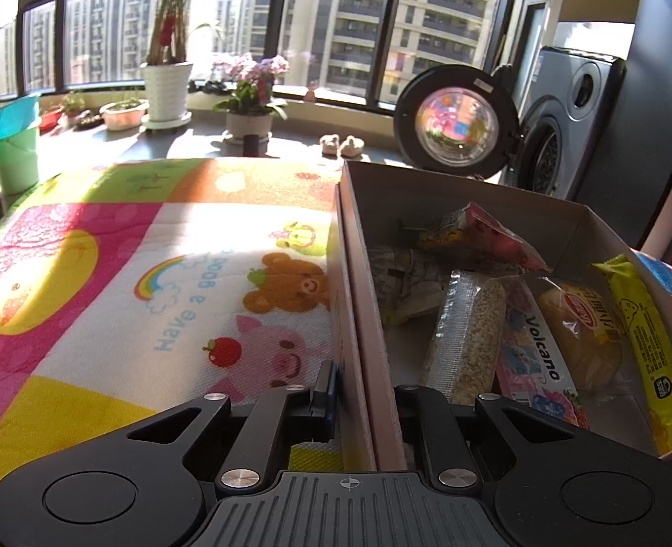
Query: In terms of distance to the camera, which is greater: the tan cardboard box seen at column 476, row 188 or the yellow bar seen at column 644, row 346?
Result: the tan cardboard box
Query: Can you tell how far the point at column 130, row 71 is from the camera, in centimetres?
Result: 213.5 cm
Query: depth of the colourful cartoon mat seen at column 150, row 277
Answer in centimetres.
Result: 22.0 cm
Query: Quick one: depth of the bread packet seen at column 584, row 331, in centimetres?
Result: 17.2 cm
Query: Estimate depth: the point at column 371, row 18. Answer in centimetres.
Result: 182.0 cm
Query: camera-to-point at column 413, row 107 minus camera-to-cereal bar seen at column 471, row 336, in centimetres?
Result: 116.8 cm
